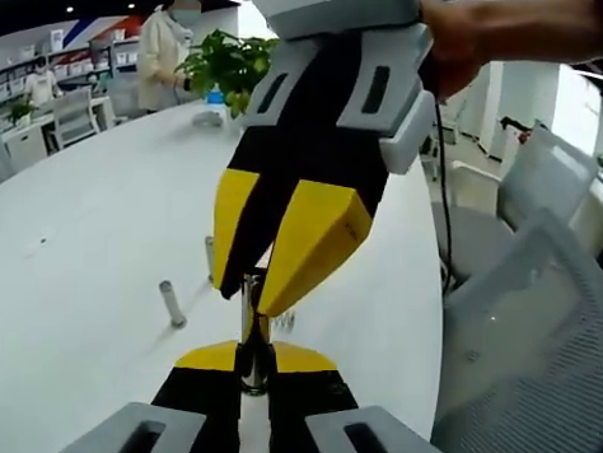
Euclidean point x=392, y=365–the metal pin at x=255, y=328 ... 19.2 cm.
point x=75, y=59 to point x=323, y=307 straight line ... 597.3 cm.
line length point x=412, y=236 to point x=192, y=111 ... 112.9 cm.
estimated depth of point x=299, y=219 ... 8.0 cm.
